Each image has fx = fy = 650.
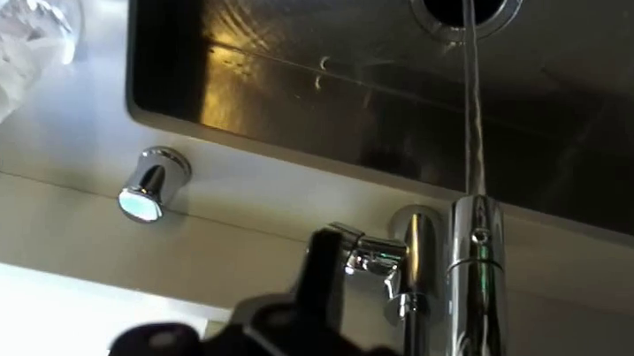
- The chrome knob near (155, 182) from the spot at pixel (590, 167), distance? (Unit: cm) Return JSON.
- {"estimate_cm": 48.2}
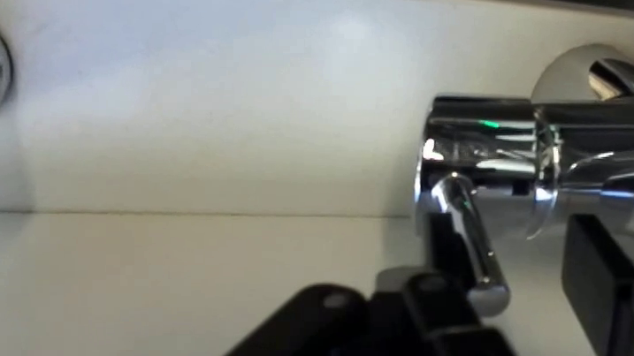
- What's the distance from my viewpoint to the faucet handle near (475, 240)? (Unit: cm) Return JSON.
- {"estimate_cm": 16.9}
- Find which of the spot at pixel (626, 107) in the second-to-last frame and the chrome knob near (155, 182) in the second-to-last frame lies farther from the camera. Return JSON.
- {"estimate": "spot at pixel (626, 107) in the second-to-last frame"}
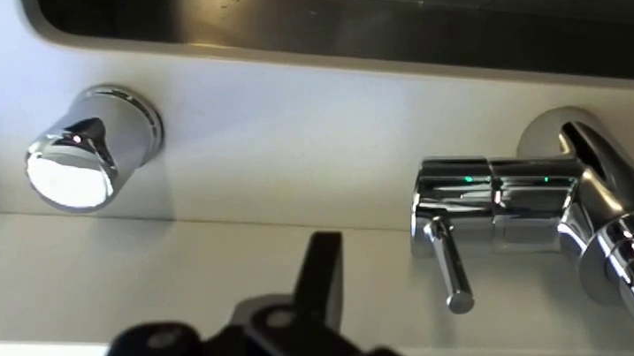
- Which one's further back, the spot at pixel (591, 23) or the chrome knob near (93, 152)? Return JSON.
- {"estimate": "spot at pixel (591, 23)"}
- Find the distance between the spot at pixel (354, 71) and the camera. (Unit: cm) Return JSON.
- {"estimate_cm": 34.0}
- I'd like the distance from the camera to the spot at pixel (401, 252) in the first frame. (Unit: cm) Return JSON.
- {"estimate_cm": 57.2}
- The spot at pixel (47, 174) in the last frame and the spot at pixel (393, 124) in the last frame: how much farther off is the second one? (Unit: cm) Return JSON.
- {"estimate_cm": 4.8}
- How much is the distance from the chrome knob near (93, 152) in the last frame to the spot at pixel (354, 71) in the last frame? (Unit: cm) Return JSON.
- {"estimate_cm": 13.2}
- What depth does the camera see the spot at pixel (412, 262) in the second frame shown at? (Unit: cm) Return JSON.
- {"estimate_cm": 25.8}
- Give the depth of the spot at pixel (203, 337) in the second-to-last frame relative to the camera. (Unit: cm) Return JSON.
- {"estimate_cm": 20.9}
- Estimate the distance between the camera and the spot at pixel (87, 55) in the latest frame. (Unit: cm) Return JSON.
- {"estimate_cm": 33.7}
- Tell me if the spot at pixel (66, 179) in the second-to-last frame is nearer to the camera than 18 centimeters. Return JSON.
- {"estimate": false}
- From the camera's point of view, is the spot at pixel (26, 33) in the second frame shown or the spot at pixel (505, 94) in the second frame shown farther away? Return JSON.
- {"estimate": "spot at pixel (505, 94) in the second frame shown"}
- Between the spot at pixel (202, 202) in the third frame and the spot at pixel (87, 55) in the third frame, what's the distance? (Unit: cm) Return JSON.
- {"estimate_cm": 9.8}
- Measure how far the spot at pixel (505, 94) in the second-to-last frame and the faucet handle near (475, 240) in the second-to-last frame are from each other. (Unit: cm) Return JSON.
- {"estimate_cm": 11.6}
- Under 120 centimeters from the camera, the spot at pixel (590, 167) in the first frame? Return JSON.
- {"estimate": true}
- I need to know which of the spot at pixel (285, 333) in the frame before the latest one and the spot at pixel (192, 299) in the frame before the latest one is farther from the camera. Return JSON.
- {"estimate": "spot at pixel (192, 299) in the frame before the latest one"}
